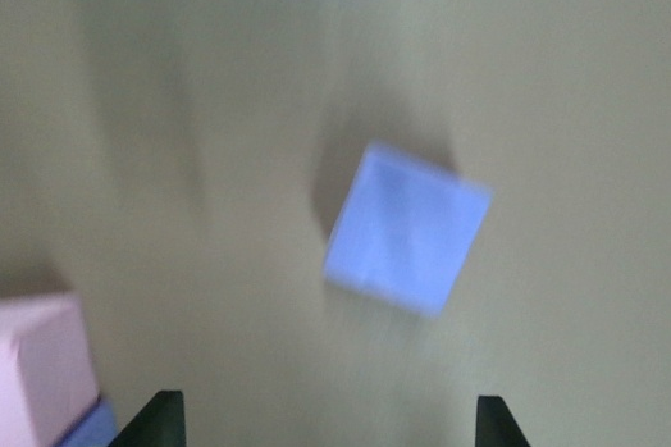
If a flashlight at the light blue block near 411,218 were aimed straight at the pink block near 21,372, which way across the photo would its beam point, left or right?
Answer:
left
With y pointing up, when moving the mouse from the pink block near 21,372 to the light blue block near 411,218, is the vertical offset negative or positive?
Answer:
positive
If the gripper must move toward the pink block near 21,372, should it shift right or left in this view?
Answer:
left
